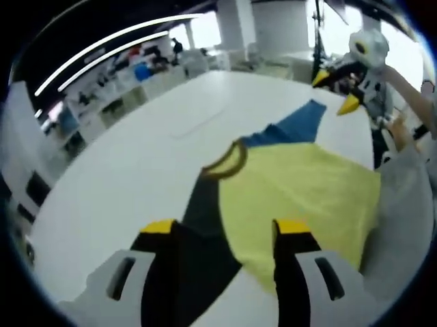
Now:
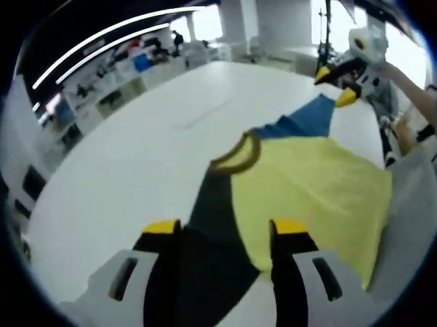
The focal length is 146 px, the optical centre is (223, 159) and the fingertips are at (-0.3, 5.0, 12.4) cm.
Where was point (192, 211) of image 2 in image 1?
[184, 212]
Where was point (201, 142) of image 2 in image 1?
[195, 151]
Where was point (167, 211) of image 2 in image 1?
[163, 212]
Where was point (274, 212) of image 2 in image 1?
[258, 214]
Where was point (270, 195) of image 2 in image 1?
[253, 198]
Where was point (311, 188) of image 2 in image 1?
[295, 192]
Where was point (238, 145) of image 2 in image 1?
[227, 153]
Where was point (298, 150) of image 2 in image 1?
[283, 156]
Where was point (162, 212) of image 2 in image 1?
[158, 214]
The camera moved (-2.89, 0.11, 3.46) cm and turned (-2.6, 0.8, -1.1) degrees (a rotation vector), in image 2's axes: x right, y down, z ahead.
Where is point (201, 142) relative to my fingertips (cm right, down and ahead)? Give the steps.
In image 1: (195, 151)
Lens distortion: small
Without the rotation = (195, 151) rotated by (2.6, -0.8, 1.1) degrees = (193, 144)
Parallax in x = 193 - 201 = -8 px, too small to triangulate
Estimated depth ≈ 36.0 cm
Right of the camera = (x - centre x) * depth / focal length = (201 - 223) * 36.0 / 146 = -5.4 cm
Down from the camera = (y - centre y) * depth / focal length = (142 - 159) * 36.0 / 146 = -4.2 cm
From the fingertips = (right, down, depth) - fingertips = (-5.4, -4.2, 36.0) - (-0.3, 5.0, 12.4) = (-5.1, -9.2, 23.6) cm
Between the fingers? no
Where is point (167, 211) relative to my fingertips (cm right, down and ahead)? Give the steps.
In image 1: (163, 212)
Lens distortion: too large to triangulate
Estimated depth ≈ 24.6 cm
Right of the camera ≈ -10.6 cm
Down from the camera ≈ 9.8 cm
From the fingertips = (right, down, depth) - fingertips = (-10.6, 9.8, 24.6) - (-0.3, 5.0, 12.4) = (-10.3, 4.8, 12.2) cm
Between the fingers? no
